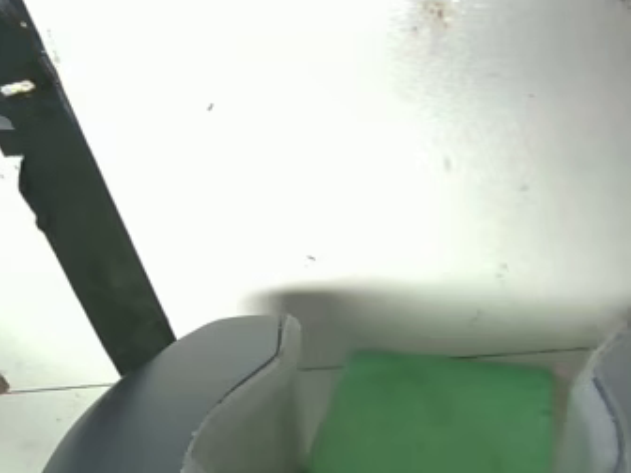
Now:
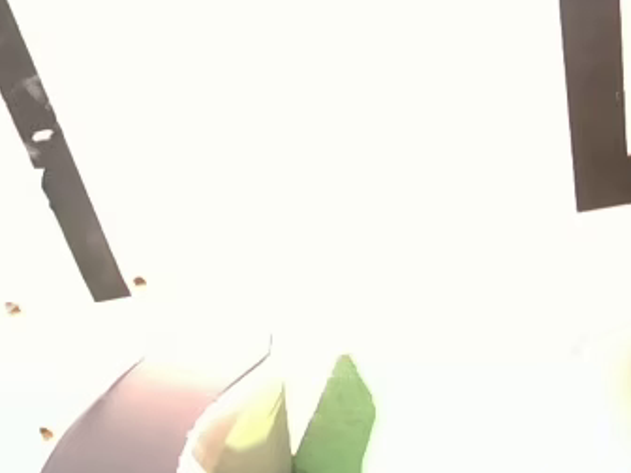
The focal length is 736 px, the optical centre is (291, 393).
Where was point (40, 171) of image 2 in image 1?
[15, 161]
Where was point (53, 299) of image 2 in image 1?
[57, 370]
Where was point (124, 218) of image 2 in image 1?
[179, 245]
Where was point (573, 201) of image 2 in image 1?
out of view
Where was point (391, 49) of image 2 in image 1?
out of view
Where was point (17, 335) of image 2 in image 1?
[5, 417]
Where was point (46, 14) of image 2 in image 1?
out of view
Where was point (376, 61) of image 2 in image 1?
out of view
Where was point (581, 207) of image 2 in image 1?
out of view
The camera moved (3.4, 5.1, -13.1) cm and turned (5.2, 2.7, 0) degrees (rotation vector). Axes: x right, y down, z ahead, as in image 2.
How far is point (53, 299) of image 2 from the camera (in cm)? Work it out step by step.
Same point in image 1: (57, 370)
Lens distortion: small
With the camera's turn undone = (57, 370) rotated by (-5.2, -2.7, 0) degrees = (18, 437)
Shift in y = 437 - 299 = 138 px
Pixels from centre = 437 - 393 = 44 px
Depth = (focal length * move down - pixels from centre * move ahead) / shift = (736 * 5.1 - 44 * (-13.1)) / 138 = (3753.6 - (-576.4)) / 138 = 4330 / 138 = 31.4 cm
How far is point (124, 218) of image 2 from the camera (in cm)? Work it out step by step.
Same point in image 1: (179, 245)
Lens distortion: small
With the camera's turn undone = (179, 245) rotated by (-5.2, -2.7, 0) degrees = (145, 313)
Shift in y = 313 - 218 = 95 px
Pixels from centre = 313 - 393 = -80 px
Depth = (focal length * move down - pixels from centre * move ahead) / shift = (736 * 5.1 - (-80) * (-13.1)) / 95 = (3753.6 - 1048) / 95 = 2705.6 / 95 = 28.5 cm
